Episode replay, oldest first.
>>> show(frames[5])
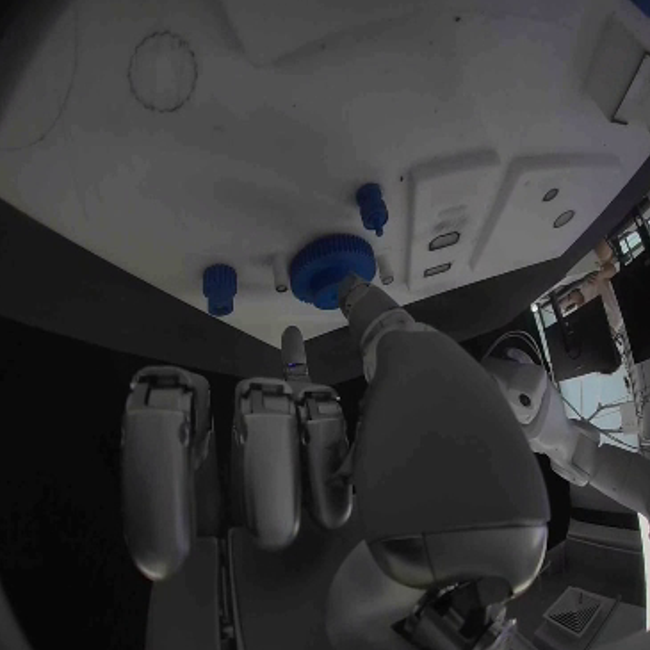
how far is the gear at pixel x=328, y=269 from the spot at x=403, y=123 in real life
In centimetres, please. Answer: 8.0
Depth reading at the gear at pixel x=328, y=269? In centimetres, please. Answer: 14.7
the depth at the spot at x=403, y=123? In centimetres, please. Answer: 8.7
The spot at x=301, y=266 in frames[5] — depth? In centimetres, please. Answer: 14.5
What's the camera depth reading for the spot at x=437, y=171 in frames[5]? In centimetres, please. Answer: 10.4
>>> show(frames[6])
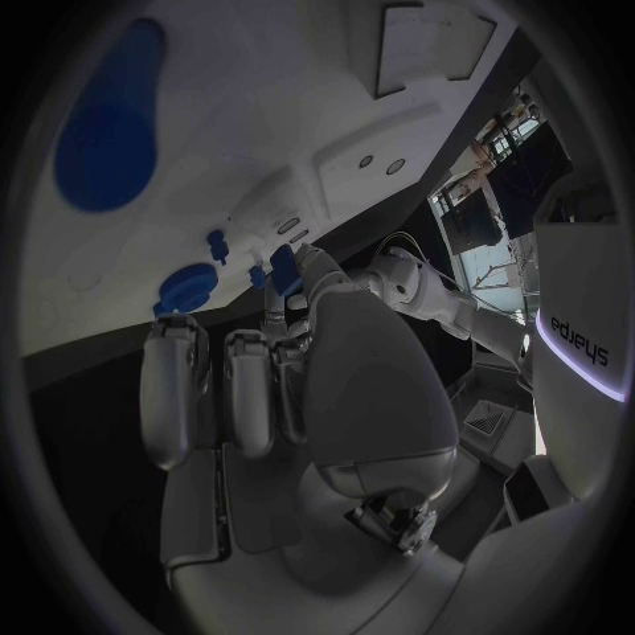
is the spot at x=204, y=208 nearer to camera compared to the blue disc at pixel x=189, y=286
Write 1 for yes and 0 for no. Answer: 1
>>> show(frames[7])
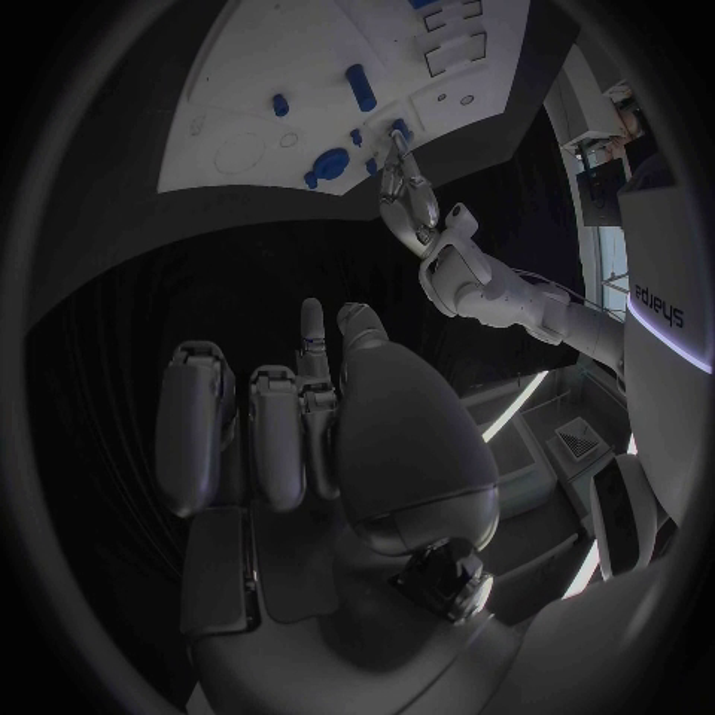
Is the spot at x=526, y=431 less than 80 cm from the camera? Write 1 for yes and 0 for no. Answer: 0
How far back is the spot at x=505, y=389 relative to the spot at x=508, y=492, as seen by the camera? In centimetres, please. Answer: 81.2
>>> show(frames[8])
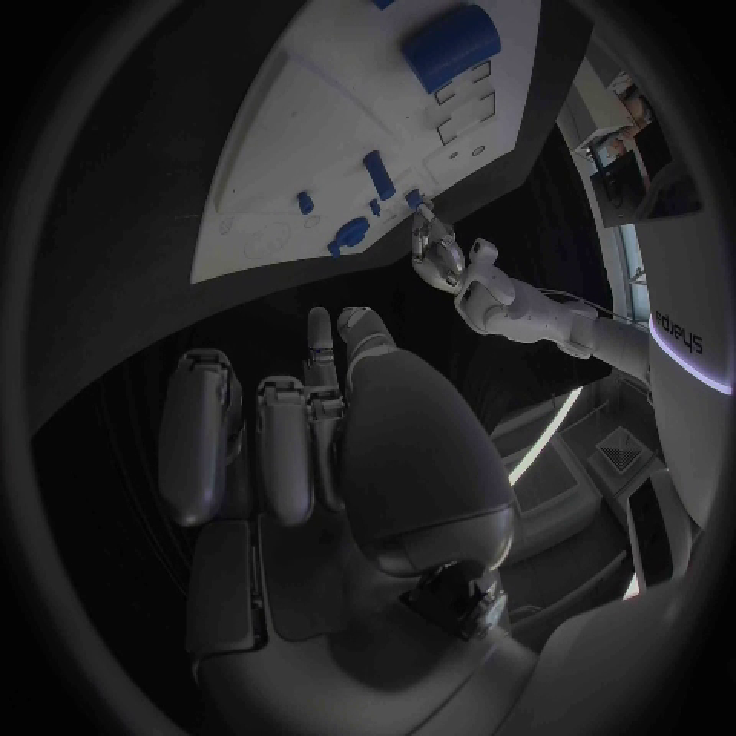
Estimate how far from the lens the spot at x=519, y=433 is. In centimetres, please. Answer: 227.1
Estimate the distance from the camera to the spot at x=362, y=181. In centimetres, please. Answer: 19.0
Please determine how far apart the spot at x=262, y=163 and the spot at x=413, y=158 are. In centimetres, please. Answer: 18.8
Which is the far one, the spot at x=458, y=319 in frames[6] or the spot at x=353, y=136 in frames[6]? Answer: spot at x=458, y=319 in frames[6]
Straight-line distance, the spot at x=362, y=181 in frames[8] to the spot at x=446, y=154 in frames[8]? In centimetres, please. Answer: 12.9
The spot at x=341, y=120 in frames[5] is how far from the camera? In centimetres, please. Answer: 8.3
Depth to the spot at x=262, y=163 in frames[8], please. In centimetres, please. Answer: 10.6
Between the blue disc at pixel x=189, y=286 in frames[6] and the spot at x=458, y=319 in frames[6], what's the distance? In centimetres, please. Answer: 60.0
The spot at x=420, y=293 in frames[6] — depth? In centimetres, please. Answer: 36.1
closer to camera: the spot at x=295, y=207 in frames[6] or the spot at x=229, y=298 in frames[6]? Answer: spot at x=295, y=207 in frames[6]
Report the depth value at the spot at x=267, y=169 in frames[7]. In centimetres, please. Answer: 21.7
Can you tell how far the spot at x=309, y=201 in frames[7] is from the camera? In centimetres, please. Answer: 39.3
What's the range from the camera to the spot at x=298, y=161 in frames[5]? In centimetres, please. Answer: 9.6
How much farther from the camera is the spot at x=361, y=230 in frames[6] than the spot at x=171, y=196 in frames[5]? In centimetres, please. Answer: 28.4
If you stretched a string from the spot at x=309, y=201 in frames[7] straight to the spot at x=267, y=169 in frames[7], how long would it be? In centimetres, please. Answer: 19.1
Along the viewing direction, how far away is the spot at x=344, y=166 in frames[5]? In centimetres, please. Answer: 10.3
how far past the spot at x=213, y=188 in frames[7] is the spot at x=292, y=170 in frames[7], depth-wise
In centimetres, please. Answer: 5.6
